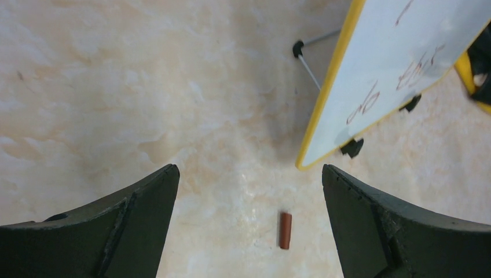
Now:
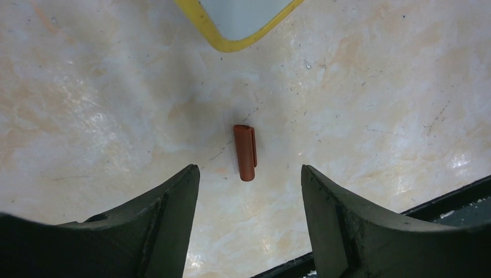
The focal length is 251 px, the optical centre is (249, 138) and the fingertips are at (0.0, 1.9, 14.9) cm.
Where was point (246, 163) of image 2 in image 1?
[286, 236]
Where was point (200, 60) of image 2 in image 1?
[273, 175]
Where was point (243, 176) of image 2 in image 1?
[283, 245]
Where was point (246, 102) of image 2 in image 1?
[289, 201]
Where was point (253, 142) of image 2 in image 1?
[290, 224]
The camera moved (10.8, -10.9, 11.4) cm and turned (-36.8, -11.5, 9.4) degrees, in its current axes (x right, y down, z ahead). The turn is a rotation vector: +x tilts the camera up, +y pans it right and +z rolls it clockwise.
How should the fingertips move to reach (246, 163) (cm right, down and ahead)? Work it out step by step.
In image 1: (286, 236)
Lens distortion: small
Corrected for the turn = (286, 236) rotated by (36.8, 11.5, -9.4) degrees = (342, 57)
Parallax in y = 57 - 163 = -106 px
Pixels from centre = 57 - 138 = -81 px
Depth = (focal length * move down - pixels from centre * move ahead) / parallax = (251 * (-10.9) - (-81) * 11.4) / (-106) = (-2735.9 - (-923.4)) / (-106) = -1812.5 / (-106) = 17.1 cm
Right of the camera = (x - centre x) * depth / focal length = (246 - 249) * 17.1 / 251 = -0.2 cm
Down from the camera = (y - centre y) * depth / focal length = (163 - 138) * 17.1 / 251 = 1.7 cm
Offset = (right, down, depth) - fingertips = (-0.2, 1.7, 17.1) - (0.0, 1.9, 14.9) = (-0.2, -0.2, 2.2) cm
Between the fingers? no
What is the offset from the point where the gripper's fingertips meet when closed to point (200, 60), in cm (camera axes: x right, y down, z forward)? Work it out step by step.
In image 1: (273, 175)
Lens distortion: small
Corrected for the turn = (273, 175) rotated by (36.8, 11.5, -9.4) degrees = (326, -11)
Parallax in x = 326 - 200 = 126 px
Pixels from centre = 326 - 249 = 77 px
Depth = (focal length * move right - pixels from centre * move ahead) / parallax = (251 * 10.8 - 77 * 11.4) / 126 = (2710.8 - 877.8) / 126 = 1833 / 126 = 14.5 cm
Right of the camera = (x - centre x) * depth / focal length = (200 - 249) * 14.5 / 251 = -2.8 cm
Down from the camera = (y - centre y) * depth / focal length = (60 - 138) * 14.5 / 251 = -4.5 cm
Offset = (right, down, depth) - fingertips = (-2.8, -4.5, 14.5) - (0.0, 1.9, 14.9) = (-2.8, -6.4, -0.4) cm
Between the fingers? no
